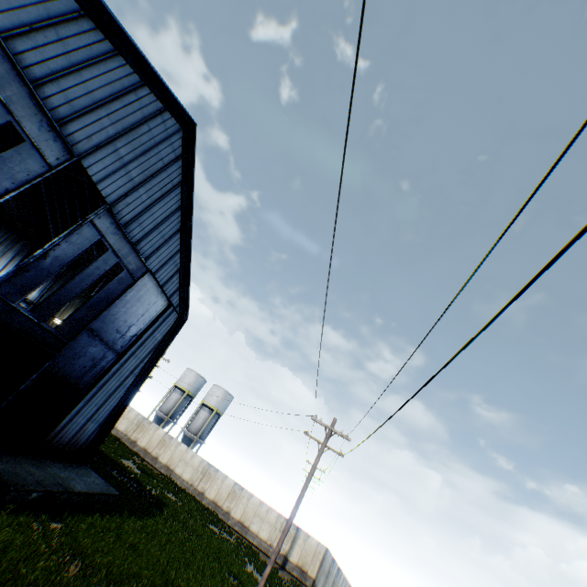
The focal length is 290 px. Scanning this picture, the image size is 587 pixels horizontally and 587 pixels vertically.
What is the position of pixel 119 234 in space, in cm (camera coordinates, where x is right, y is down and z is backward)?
(-872, -297, -1473)

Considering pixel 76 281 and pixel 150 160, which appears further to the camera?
pixel 150 160

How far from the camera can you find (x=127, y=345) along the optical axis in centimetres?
1844

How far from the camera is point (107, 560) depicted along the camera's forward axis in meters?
11.8

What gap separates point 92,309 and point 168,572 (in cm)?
1331

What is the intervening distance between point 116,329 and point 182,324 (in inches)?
209

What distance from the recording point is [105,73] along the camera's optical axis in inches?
456

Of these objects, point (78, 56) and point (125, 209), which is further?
point (125, 209)

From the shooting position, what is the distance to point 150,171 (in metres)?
15.1

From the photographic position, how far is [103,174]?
42.8 feet

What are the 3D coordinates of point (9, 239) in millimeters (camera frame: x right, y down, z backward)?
(-27232, -5147, -28156)

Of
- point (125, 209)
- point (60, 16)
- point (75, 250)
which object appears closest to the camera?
point (60, 16)

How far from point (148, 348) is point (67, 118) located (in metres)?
14.0

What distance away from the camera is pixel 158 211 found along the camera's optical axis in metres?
16.5

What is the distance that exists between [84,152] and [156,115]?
4009mm

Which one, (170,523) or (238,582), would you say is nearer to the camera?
(238,582)

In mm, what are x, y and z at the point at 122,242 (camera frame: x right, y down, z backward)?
(-8774, -2611, -15055)

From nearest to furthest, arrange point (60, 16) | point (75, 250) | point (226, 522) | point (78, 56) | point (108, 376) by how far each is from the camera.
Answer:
1. point (60, 16)
2. point (78, 56)
3. point (75, 250)
4. point (108, 376)
5. point (226, 522)

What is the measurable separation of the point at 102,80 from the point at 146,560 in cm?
2100

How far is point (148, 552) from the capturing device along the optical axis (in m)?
14.3

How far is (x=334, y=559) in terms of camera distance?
23828 mm

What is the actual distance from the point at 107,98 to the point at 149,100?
81.4 inches

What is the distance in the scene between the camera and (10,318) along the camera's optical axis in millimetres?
11898
